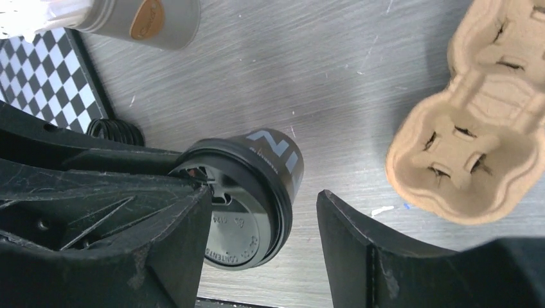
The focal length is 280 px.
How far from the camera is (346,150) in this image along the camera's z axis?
348mm

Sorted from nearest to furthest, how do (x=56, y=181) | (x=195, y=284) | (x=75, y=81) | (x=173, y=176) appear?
(x=195, y=284)
(x=56, y=181)
(x=173, y=176)
(x=75, y=81)

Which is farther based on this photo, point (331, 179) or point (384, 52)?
point (331, 179)

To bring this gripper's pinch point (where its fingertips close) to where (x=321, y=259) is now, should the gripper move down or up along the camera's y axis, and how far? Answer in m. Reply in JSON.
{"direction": "down", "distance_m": 0.125}

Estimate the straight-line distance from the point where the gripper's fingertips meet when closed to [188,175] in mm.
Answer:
50

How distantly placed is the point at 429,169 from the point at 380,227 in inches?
9.03

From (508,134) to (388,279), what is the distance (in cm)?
25.0

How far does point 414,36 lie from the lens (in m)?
0.29

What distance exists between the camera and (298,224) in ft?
1.29

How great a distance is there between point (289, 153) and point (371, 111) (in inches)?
6.59

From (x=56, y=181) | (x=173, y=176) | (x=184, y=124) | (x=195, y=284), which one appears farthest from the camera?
(x=184, y=124)

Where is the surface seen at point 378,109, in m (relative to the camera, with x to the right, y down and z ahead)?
(0.127, -0.056, 0.323)

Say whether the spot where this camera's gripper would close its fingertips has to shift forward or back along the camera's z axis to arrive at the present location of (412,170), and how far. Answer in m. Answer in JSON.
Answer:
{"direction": "forward", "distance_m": 0.125}

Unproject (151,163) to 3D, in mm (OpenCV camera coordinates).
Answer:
(-74, 4, 174)

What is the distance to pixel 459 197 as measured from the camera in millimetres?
258

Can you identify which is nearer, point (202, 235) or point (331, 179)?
point (202, 235)

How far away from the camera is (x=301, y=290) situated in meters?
0.41

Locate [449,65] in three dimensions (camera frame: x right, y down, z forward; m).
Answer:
(0.155, -0.079, 0.236)

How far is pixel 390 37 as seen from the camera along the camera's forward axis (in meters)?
0.30

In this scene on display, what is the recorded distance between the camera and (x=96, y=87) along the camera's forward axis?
51.1 cm

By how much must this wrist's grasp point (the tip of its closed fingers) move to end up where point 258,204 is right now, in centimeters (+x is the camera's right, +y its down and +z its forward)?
(-0.3, 0.7, 0.2)

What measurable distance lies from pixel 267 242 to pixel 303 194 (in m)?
0.23

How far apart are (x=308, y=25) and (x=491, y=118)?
0.727 feet

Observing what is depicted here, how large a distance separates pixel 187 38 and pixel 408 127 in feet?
1.10

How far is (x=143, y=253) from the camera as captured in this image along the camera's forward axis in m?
0.07

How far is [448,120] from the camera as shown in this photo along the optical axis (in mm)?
262

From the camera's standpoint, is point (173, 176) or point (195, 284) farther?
point (173, 176)
